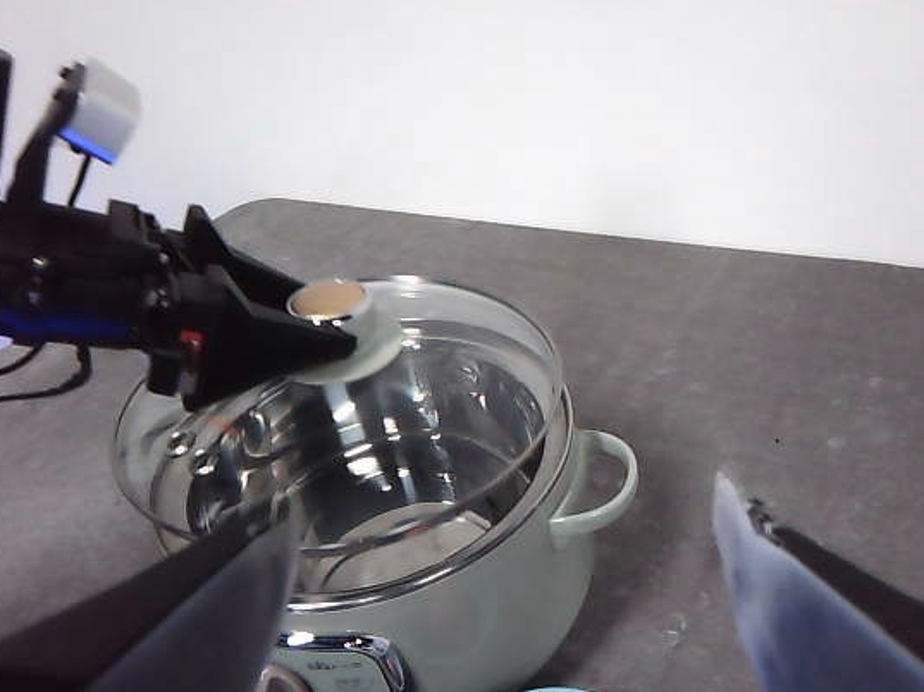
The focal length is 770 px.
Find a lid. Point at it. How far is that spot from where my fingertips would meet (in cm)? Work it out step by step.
Where the fingertips would meet: pixel (510, 515), depth ≈ 13.4 cm
Lid: pixel (400, 438), depth ≈ 51.8 cm
Ahead = object depth − fingertip depth = 51.8 − 13.4 = 38.4 cm
Right of the fingertips ≈ -7.4 cm
Down from the fingertips ≈ 2.2 cm
Total distance = √(ahead² + right² + down²) = √(38.4² + (-7.4)² + 2.2²) = 39.2 cm
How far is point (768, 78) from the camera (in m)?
0.70
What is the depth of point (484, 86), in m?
0.84
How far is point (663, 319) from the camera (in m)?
0.72
